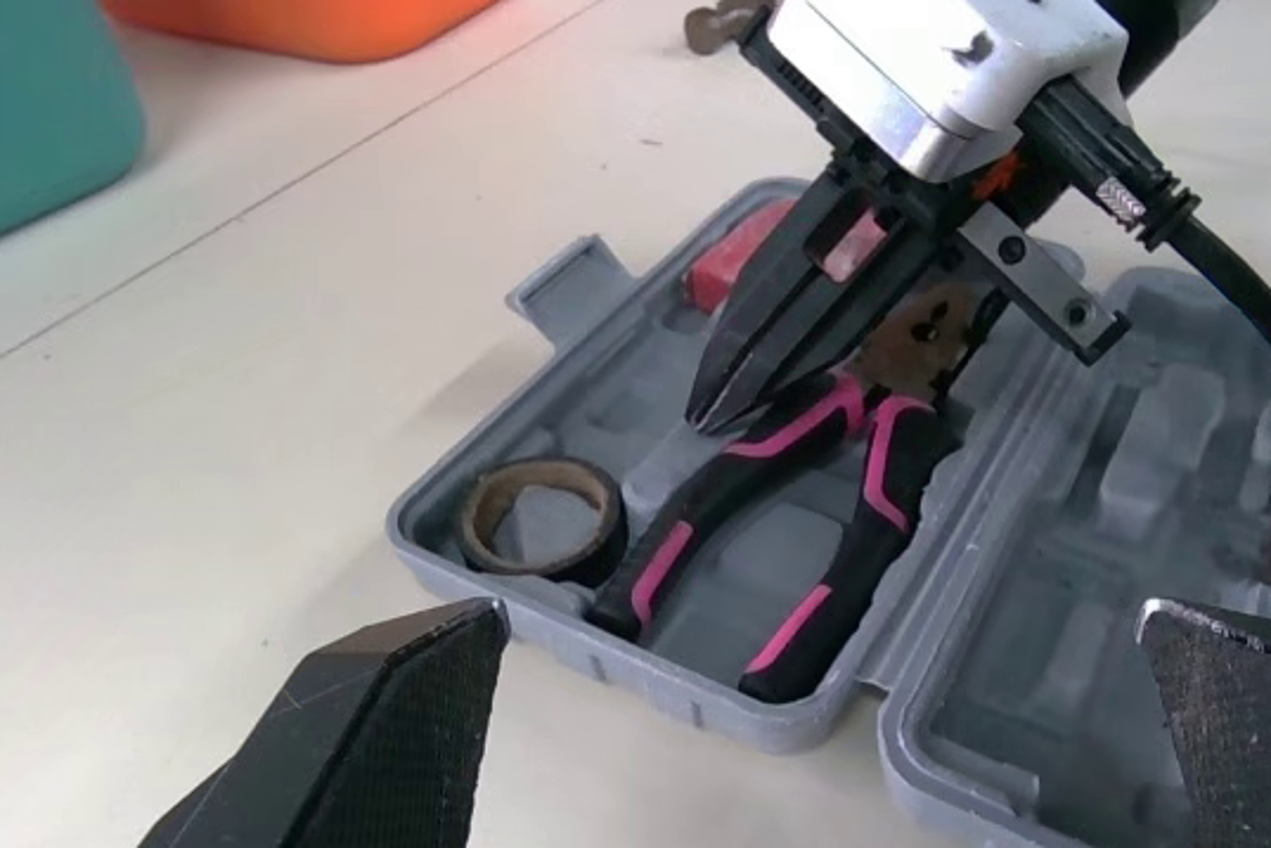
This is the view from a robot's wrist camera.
How wide is the dark tape roll, so I know how far to open the claw?
0.043 m
